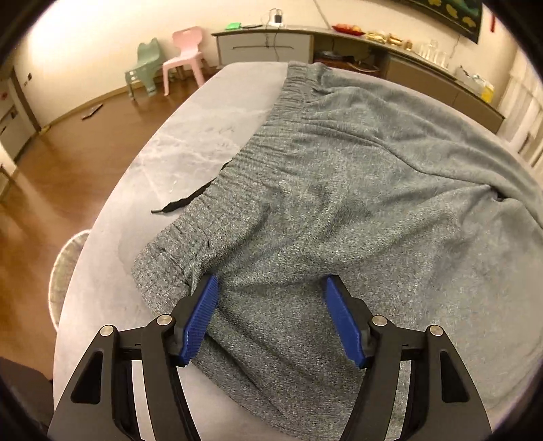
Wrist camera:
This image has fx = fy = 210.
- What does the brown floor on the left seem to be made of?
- Wood or wood-look laminate
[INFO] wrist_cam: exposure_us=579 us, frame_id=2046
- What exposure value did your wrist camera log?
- 579 us
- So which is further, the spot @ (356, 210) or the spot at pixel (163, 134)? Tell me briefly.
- I think the spot at pixel (163, 134).
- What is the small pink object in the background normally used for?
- It is a small chair, normally used for sitting on.
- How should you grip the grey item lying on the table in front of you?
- Pinch a fold, lift gently
